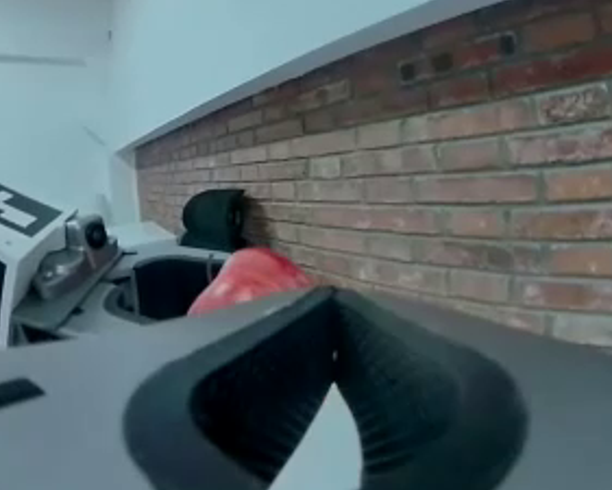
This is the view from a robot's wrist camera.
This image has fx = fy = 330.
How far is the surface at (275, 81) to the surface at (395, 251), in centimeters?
Approximately 48.0 centimeters.
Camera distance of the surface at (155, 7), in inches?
Approximately 44.3 inches.
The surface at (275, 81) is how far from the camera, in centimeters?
Approximately 71.9 centimeters.
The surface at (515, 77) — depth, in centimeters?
Approximately 38.6 centimeters.
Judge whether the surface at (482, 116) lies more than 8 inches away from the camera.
Yep.
